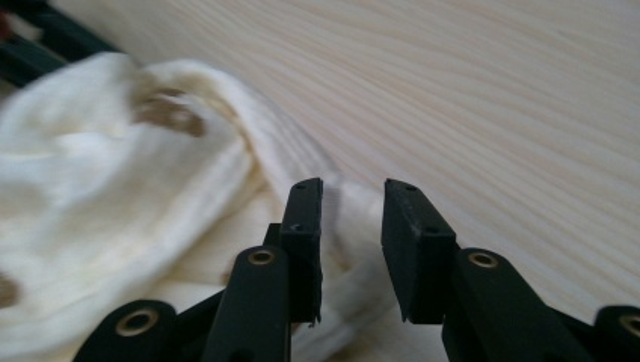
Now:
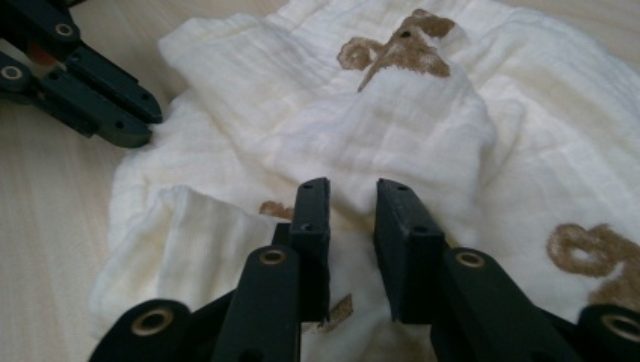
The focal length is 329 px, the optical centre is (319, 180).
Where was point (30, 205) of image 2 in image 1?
out of view
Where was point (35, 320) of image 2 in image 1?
out of view
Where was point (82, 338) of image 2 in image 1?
out of view
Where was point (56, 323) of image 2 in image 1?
out of view
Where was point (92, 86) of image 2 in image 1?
out of view
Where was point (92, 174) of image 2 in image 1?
out of view
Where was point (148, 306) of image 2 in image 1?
on the gripper
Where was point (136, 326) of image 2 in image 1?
on the gripper
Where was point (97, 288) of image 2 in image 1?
out of view
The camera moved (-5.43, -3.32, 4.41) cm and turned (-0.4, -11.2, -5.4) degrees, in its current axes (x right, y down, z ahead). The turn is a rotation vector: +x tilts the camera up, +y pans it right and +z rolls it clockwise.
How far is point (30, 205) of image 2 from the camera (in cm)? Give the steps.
Match in image 1: out of view, so can't triangulate
Depth: about 15.3 cm
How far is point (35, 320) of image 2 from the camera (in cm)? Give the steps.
Match in image 1: out of view, so can't triangulate
Depth: about 12.3 cm
